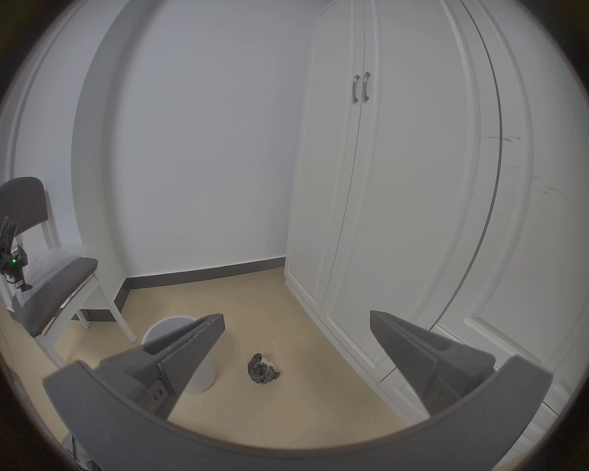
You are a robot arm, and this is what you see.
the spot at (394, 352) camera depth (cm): 6.4
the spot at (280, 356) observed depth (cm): 58.8
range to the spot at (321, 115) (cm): 56.9
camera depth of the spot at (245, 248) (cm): 105.8
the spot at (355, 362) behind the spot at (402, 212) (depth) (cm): 17.2
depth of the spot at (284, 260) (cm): 125.8
